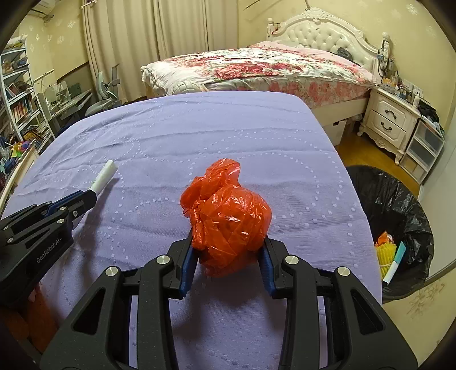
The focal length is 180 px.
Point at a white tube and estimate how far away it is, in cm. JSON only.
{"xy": [110, 168], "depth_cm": 17.4}
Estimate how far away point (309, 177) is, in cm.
17.0
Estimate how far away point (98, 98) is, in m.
1.853
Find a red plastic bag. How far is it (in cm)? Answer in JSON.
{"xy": [230, 219], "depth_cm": 8.9}
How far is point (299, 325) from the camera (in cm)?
4.0
